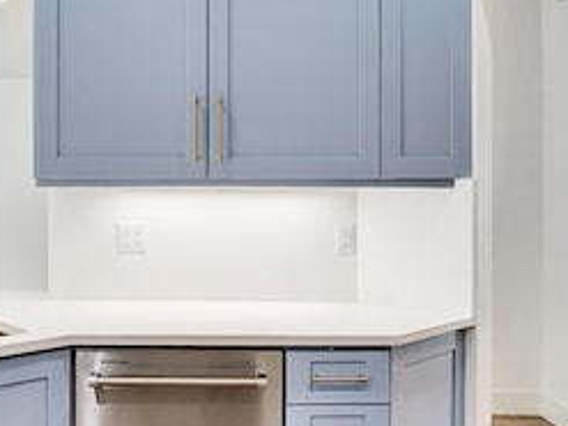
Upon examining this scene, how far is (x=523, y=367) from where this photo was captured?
169 inches

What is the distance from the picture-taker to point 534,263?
4.25 metres

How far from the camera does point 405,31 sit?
2.24 meters

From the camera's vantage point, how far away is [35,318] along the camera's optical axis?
2.05m

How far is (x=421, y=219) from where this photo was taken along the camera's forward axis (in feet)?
8.38

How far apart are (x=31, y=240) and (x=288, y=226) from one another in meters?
6.14

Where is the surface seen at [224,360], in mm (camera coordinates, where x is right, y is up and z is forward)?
(-188, -433, 1944)

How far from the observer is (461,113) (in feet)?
7.46

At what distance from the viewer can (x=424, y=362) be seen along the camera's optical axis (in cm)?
219

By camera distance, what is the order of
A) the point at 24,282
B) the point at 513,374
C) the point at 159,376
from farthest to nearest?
1. the point at 24,282
2. the point at 513,374
3. the point at 159,376

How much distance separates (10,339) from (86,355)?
24cm

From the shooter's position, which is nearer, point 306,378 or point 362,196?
point 306,378

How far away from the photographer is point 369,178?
2.24 m

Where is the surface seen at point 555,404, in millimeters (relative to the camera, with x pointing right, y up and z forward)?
(1524, -1102, 4116)

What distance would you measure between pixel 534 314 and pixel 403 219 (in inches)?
80.3

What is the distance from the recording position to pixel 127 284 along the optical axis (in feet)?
8.48

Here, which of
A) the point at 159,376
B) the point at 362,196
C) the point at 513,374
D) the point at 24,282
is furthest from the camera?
the point at 24,282

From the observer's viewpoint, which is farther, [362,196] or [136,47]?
[362,196]

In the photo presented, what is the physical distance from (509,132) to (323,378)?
2730mm

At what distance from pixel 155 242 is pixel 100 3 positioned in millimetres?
957

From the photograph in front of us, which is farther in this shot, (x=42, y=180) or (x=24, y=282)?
(x=24, y=282)

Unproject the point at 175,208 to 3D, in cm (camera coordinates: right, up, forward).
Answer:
(-45, 2, 261)

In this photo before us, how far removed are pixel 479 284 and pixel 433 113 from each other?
2.00 feet
